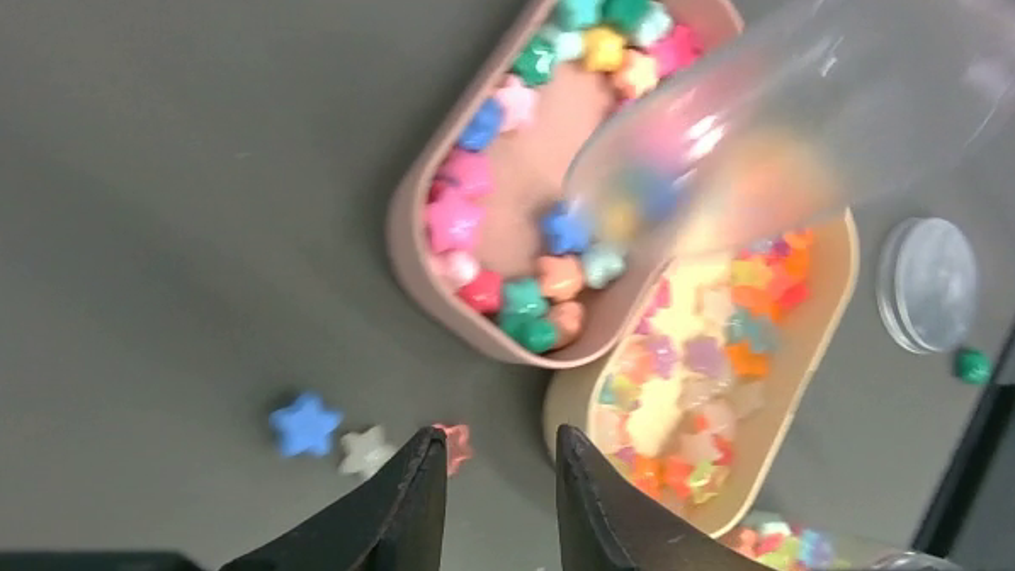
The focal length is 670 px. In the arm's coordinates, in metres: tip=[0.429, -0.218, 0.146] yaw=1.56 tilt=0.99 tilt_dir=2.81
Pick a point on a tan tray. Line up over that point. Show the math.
Tan tray: pixel (529, 160)
Spot straight below the gripper: (365, 421)
Gap right in the image ~ 0.069 m
Gap up in the image ~ 0.113 m
Image right, in the arm's axes = (cos(yaw), sin(yaw)) = (cos(1.56), sin(1.56)) = (0.011, 1.000)
Image up, in the arm's axes = (-sin(yaw), cos(yaw)) = (-1.000, 0.011)
Move = gap right * image right + gap up * image up = 0.069 * (0.011, 1.000) + 0.113 * (-1.000, 0.011) = (-0.112, 0.070) m
Target = tip + move = (0.429, -0.218) + (-0.112, 0.070) = (0.317, -0.148) m
Length of the move = sqrt((-0.112)**2 + 0.070**2) = 0.132 m
Lined up before the move (within 0.02 m)? 0.132 >= 0.02, so no
